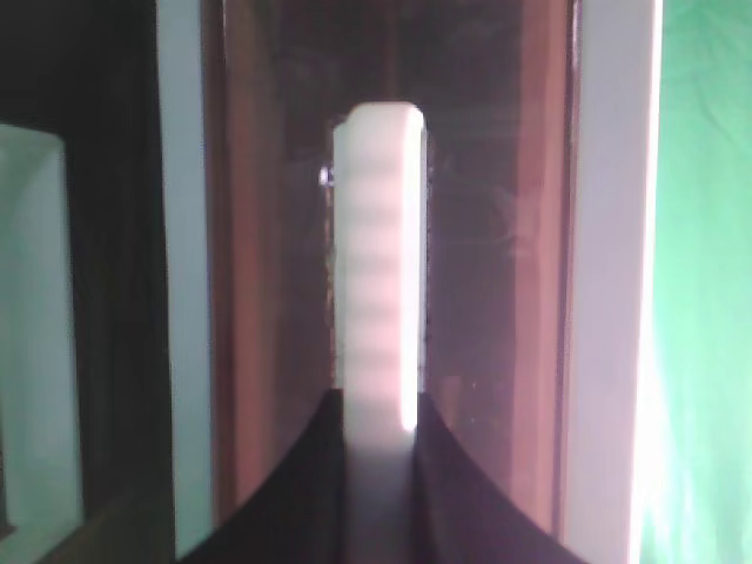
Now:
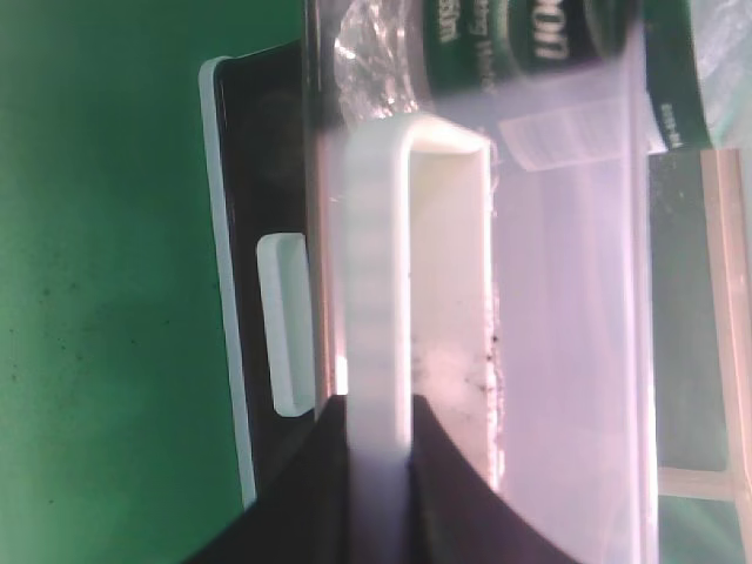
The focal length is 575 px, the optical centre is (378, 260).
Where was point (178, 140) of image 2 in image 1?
out of view
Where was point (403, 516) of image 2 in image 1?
on the gripper
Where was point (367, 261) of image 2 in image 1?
moved
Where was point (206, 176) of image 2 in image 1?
out of view
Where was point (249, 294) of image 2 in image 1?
out of view
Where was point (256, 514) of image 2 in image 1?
on the gripper
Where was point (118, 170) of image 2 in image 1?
out of view
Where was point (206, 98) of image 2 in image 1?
out of view
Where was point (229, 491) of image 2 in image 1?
out of view
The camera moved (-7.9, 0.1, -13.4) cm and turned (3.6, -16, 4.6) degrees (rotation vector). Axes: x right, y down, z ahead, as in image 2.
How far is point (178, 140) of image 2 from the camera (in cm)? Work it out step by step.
Match in image 1: out of view, so can't triangulate
Depth: about 33.5 cm
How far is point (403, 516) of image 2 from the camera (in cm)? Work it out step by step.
Match in image 1: it moves with the camera, so can't triangulate
Depth: about 9.2 cm
